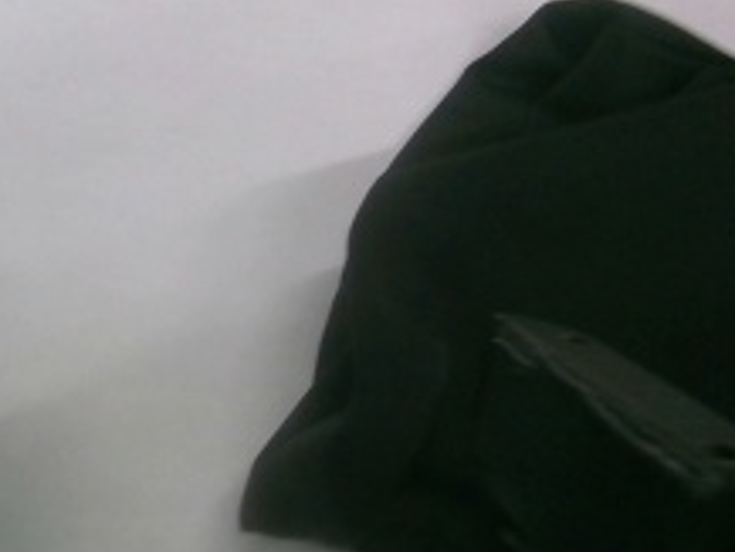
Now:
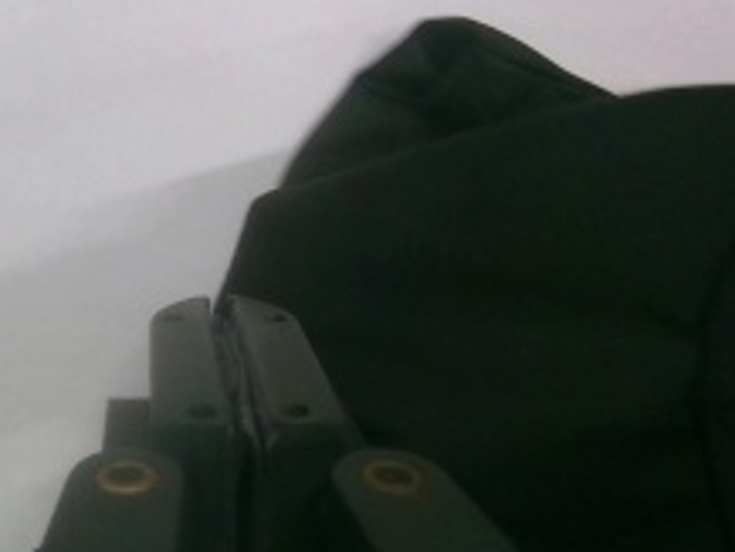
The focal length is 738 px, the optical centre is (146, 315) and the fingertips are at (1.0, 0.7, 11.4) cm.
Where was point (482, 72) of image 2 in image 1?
[623, 58]
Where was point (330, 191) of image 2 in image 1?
[458, 172]
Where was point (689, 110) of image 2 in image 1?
out of view
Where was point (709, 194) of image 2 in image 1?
out of view
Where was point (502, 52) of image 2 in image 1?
[647, 33]
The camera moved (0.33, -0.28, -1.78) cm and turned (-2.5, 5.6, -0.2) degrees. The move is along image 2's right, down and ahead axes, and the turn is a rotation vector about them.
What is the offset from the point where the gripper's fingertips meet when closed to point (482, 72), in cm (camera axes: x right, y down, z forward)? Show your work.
Same point in image 1: (623, 58)
Lens distortion: small
Without the rotation = (623, 58) rotated by (2.5, -5.6, 0.2) degrees = (534, 38)
Shift in x = 534 - 482 = 52 px
Pixels from centre = 534 - 146 = 388 px
Depth = (focal length · move right - pixels from centre · move ahead) / shift = (738 · 0.33 - 388 · (-1.78)) / 52 = (243.54 - (-690.64)) / 52 = 934.18 / 52 = 18.0 cm
Right of the camera = (x - centre x) · depth / focal length = (482 - 146) · 18.0 / 738 = 8.2 cm
Down from the camera = (y - centre y) · depth / focal length = (72 - 315) · 18.0 / 738 = -5.9 cm
From the fingertips = (right, down, depth) - fingertips = (8.2, -5.9, 18.0) - (1.0, 0.7, 11.4) = (7.2, -6.6, 6.6) cm
Between the fingers? no
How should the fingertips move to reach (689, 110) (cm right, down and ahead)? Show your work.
Same point in image 1: out of view, so can't triangulate
Estimated depth ≈ 18.9 cm
Right of the camera ≈ 14.1 cm
Down from the camera ≈ -5.3 cm
From the fingertips = (right, down, depth) - fingertips = (14.1, -5.3, 18.9) - (1.0, 0.7, 11.4) = (13.1, -6.0, 7.5) cm
Between the fingers? no
